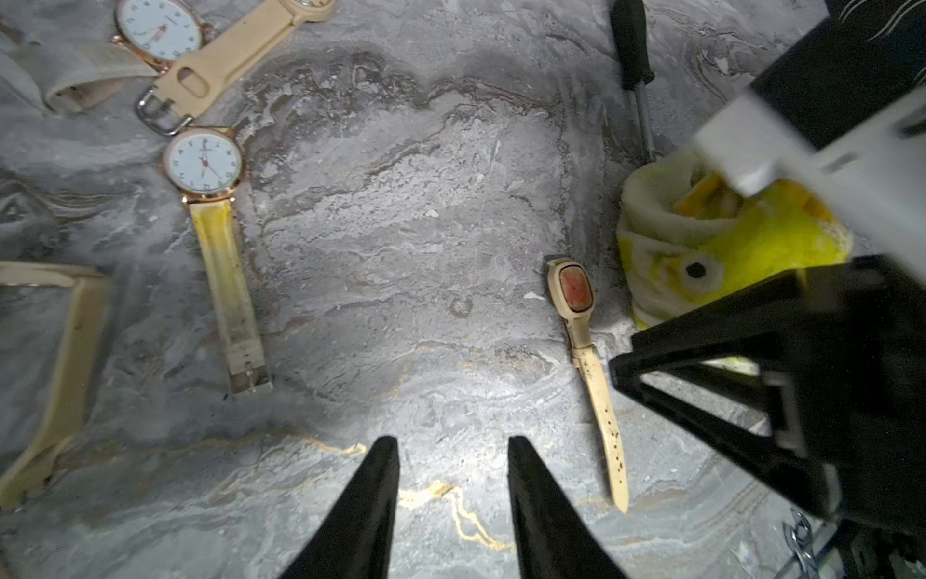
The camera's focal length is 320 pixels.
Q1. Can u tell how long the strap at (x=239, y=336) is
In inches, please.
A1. Estimated 3.2 in.

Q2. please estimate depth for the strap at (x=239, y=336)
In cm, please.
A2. Maybe 14.2 cm.

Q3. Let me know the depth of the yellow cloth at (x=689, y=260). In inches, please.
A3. Close to 7.7 in.

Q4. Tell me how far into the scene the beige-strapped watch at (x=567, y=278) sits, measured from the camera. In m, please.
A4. Roughly 0.206 m from the viewpoint.

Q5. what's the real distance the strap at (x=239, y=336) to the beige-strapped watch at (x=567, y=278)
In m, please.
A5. Roughly 0.180 m.

